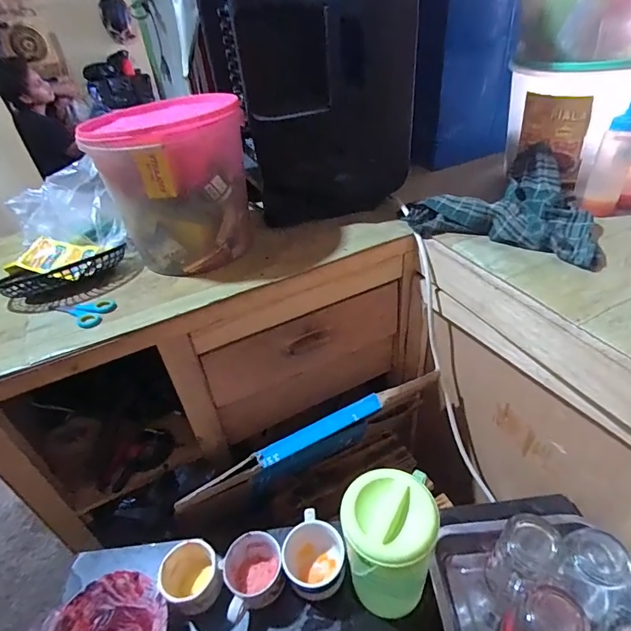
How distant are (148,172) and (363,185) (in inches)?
17.54

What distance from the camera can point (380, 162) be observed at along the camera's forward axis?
0.881 meters

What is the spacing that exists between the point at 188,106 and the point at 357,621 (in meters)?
0.908

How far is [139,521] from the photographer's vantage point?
669mm

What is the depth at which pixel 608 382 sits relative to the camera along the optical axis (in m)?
0.527

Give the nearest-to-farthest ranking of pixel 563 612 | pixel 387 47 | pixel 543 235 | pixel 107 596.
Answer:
pixel 563 612 < pixel 107 596 < pixel 543 235 < pixel 387 47

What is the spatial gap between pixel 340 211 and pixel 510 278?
15.43 inches

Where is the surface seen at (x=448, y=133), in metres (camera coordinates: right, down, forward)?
(0.361, -0.493, 1.145)

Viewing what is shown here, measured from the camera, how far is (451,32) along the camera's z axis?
1.009m

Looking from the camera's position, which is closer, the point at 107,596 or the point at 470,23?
the point at 107,596

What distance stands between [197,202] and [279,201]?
20.2 cm

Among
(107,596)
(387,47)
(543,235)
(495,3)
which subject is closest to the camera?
(107,596)

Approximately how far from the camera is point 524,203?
0.736m

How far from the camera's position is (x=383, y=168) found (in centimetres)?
89.0

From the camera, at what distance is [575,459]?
2.209ft

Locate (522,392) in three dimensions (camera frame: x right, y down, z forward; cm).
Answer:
(36.1, 13.4, 73.8)

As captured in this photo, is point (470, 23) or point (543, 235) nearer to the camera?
point (543, 235)

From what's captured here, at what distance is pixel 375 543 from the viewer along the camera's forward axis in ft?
1.513

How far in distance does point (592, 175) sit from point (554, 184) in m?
0.069

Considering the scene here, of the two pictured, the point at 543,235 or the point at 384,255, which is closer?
the point at 543,235

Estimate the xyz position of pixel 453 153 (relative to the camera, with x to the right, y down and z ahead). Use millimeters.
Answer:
(385, -452, 1181)

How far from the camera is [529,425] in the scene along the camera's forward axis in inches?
29.17

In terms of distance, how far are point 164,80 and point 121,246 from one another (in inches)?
39.07
